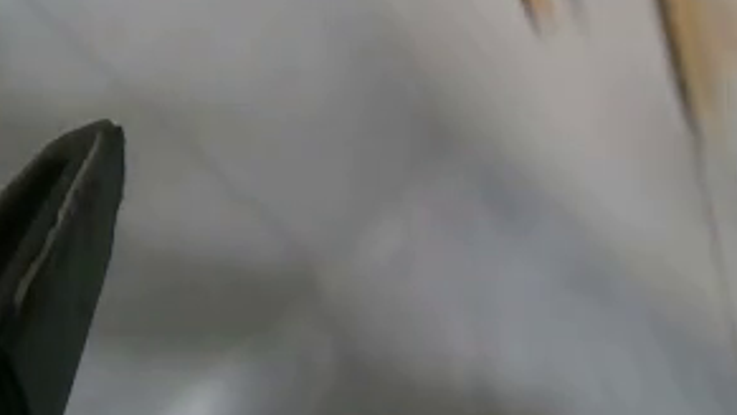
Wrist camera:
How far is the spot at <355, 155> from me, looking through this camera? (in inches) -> ~36.4 in.
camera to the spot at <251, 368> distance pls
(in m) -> ~1.026 m.
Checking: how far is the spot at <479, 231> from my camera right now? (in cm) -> ~96.5 cm.
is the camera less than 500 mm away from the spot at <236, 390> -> Nope.
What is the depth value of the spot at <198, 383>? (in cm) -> ~103.7 cm.
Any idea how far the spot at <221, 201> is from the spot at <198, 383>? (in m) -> ~0.282 m.
